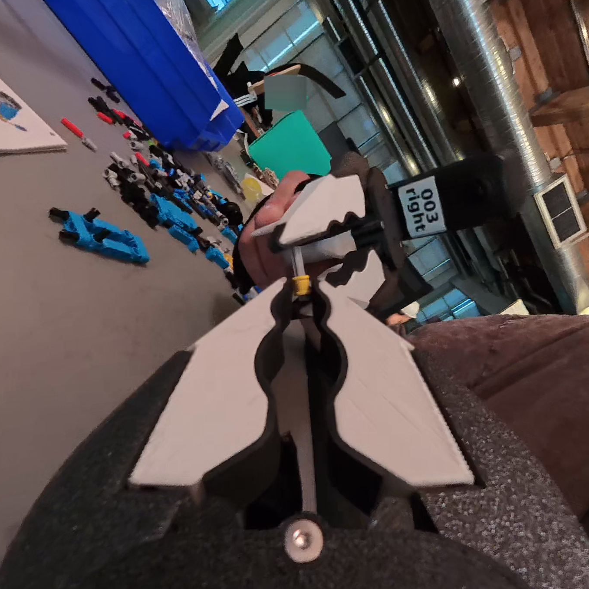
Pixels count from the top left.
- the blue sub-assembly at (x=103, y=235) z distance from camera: 221 mm
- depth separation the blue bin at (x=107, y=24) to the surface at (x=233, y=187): 309 mm
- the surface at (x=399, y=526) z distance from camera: 53 mm
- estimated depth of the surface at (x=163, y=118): 466 mm
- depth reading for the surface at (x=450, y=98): 4789 mm
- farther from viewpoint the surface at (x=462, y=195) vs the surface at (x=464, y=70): the surface at (x=464, y=70)
